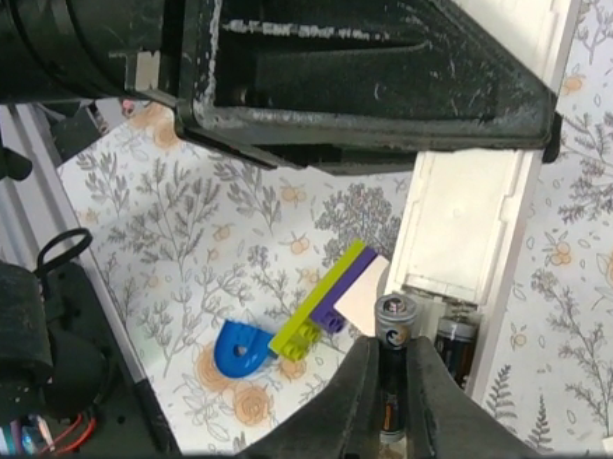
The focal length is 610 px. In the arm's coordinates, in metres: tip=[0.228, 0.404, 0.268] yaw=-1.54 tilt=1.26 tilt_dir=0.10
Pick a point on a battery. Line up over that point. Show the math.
Battery: pixel (396, 311)
Spot straight below the gripper: (393, 349)
Offset right in the picture: about 0.002 m
Offset up in the picture: about 0.008 m
Picture right, in the arm's axes = (cos(yaw), sin(yaw)) = (cos(-1.54), sin(-1.54)) = (0.031, -1.000)
Picture up, in the arm's axes = (-sin(yaw), cos(yaw)) = (1.000, 0.031)
Move = offset right * picture right + offset up * picture up = 0.002 * (0.031, -1.000) + 0.008 * (1.000, 0.031) = (0.008, -0.002) m
Goal = tip + move = (0.228, 0.404) + (0.008, -0.002) = (0.236, 0.402) m
Distance to move = sqrt(0.008^2 + (-0.002)^2) = 0.008 m
Lined up before the move (within 0.02 m)? 0.008 < 0.02, so yes
